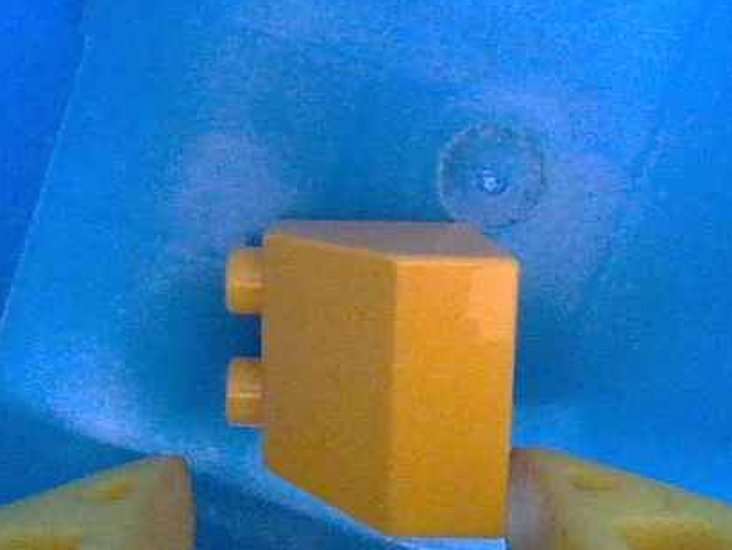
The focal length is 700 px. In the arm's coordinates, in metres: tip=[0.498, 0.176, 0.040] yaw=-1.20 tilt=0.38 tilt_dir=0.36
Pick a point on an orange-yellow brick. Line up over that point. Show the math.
Orange-yellow brick: pixel (385, 371)
Going straight down, the gripper lands at: (350, 486)
Gap right in the picture ≈ 0.004 m
Gap up in the picture ≈ 0.020 m
Picture right, in the arm's axes = (cos(yaw), sin(yaw)) = (cos(-1.20), sin(-1.20)) = (0.362, -0.932)
Picture up, in the arm's axes = (-sin(yaw), cos(yaw)) = (0.932, 0.362)
Move = gap right × picture right + gap up × picture up = 0.004 × (0.362, -0.932) + 0.020 × (0.932, 0.362) = (0.020, 0.004) m
New position = tip + move = (0.498, 0.176) + (0.020, 0.004) = (0.518, 0.180) m
Distance to move = √(0.020² + 0.004²) = 0.02040 m
Already lined up (within 0.02 m)? 0.02040 ≥ 0.02, so no
